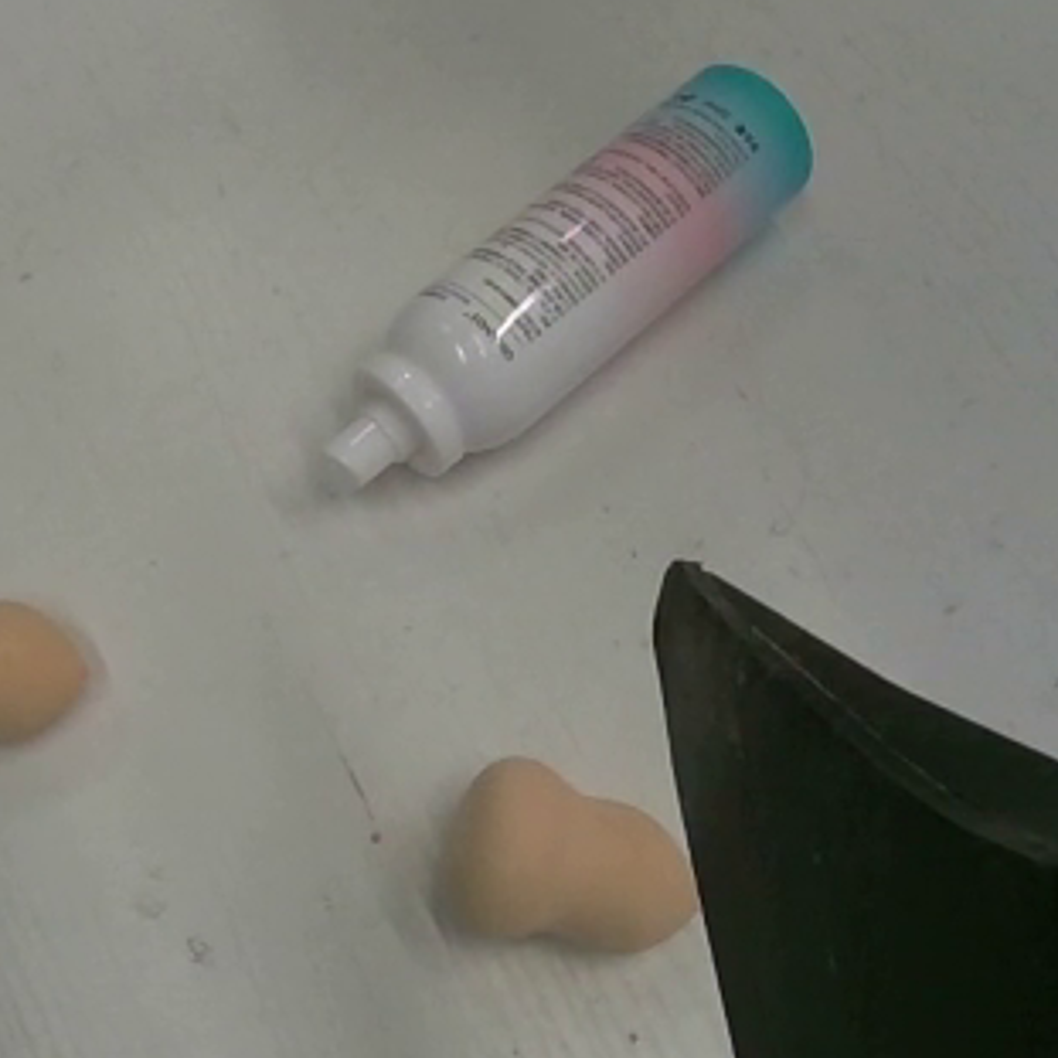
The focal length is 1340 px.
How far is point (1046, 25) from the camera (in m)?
0.421
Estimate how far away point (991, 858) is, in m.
0.074
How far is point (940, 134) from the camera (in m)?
0.403
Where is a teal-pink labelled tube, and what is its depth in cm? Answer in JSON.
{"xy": [573, 277], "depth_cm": 33.2}
